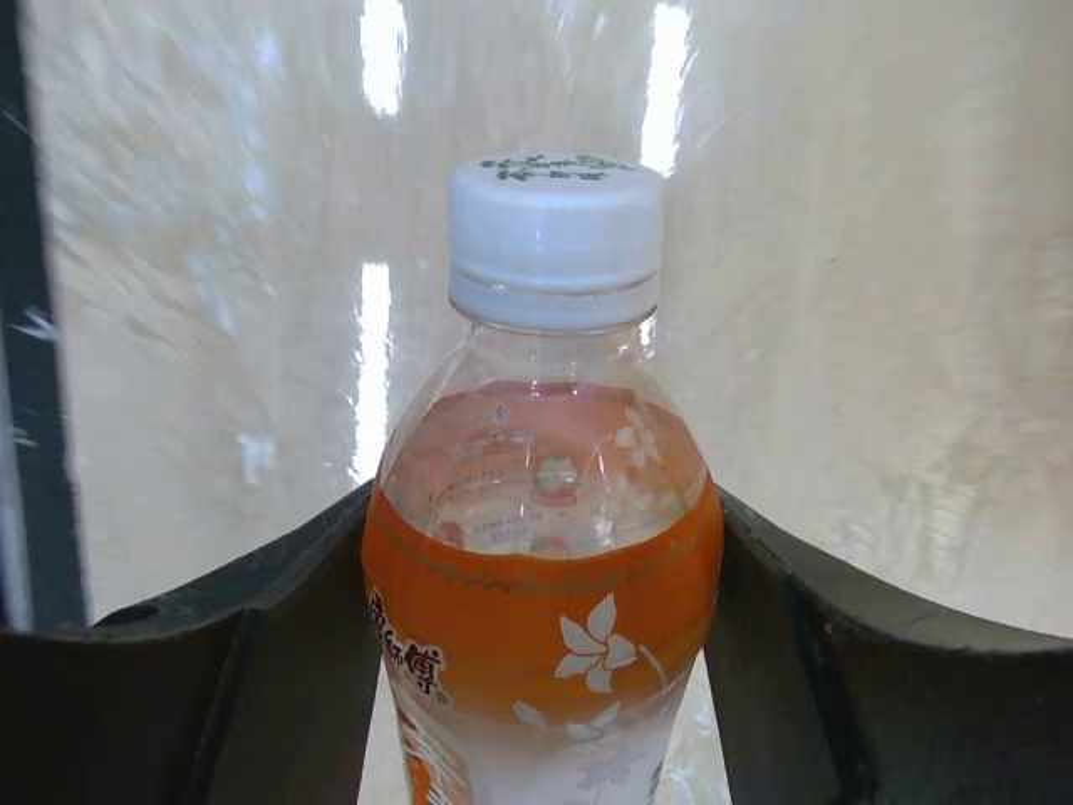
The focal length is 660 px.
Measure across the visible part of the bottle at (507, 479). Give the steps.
Actual size: about 5.8 cm
Edges: (378, 479), (711, 479)
Apparent size = 711 - 378 = 333 px
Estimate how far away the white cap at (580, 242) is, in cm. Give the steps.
Actual size: about 3.2 cm
Edges: (450, 241), (662, 244)
Apparent size = sqrt((662 - 450)^2 + (244 - 241)^2) = 212 px
Distance = focal length * actual size / apparent size = 660 * 3.2 / 212 = 10.0 cm
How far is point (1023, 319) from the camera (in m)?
0.231
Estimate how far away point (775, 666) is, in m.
0.090
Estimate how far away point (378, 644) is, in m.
0.124
